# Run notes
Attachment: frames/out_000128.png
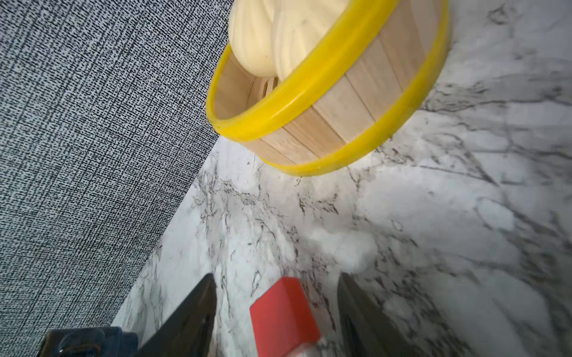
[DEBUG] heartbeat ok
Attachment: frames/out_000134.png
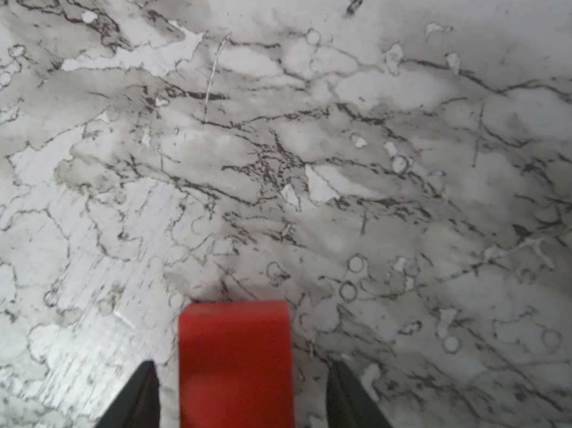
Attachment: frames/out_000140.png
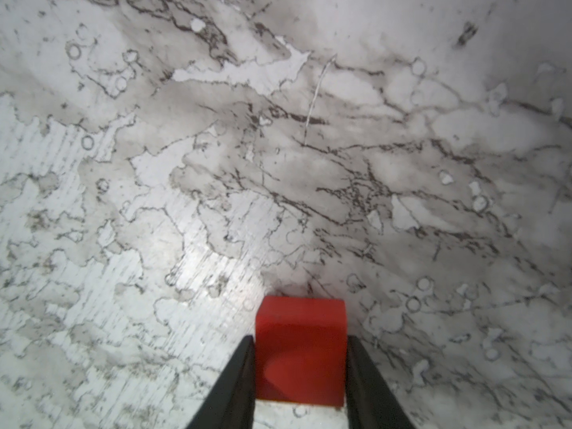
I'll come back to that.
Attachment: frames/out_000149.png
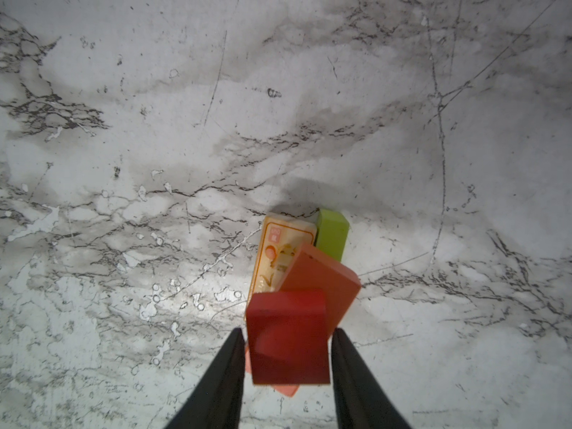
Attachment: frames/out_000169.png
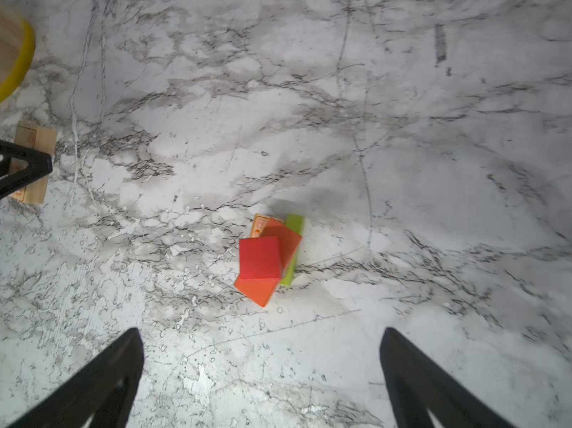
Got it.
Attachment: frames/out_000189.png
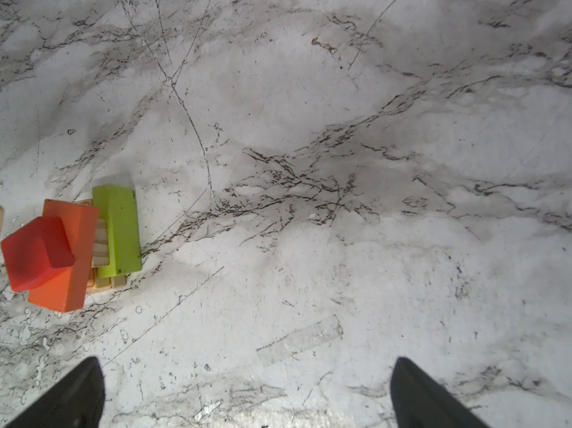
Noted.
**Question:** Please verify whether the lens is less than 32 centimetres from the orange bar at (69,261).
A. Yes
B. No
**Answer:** A

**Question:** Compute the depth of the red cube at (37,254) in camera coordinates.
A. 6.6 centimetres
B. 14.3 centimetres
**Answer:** B

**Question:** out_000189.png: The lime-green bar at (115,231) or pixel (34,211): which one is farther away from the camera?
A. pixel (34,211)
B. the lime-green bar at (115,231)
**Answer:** A

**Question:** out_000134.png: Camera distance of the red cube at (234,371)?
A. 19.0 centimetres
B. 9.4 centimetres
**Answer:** B

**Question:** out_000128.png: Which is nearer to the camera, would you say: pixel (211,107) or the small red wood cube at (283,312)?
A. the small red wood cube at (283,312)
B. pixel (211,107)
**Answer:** A

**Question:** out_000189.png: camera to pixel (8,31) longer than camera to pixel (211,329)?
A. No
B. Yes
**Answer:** B

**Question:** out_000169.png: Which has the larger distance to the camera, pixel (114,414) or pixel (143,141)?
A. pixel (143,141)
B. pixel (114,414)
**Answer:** A

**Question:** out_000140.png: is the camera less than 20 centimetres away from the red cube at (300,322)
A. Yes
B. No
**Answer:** A

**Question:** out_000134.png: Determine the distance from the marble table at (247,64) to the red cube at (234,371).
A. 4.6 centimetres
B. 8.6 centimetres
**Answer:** B

